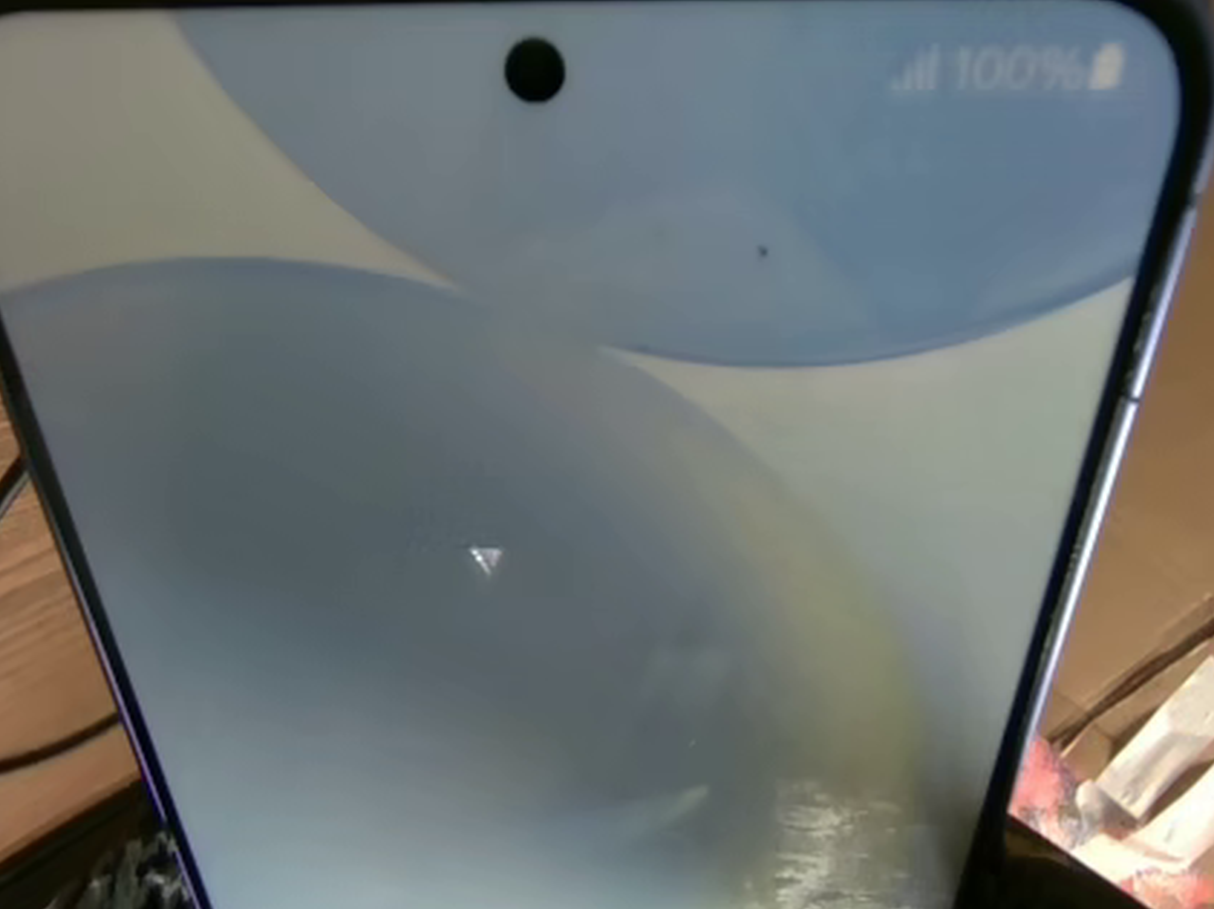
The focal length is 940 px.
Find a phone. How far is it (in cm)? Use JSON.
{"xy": [569, 330], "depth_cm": 6.3}
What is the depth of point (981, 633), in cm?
7.2
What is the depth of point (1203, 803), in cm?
88.0
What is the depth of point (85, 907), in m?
0.071
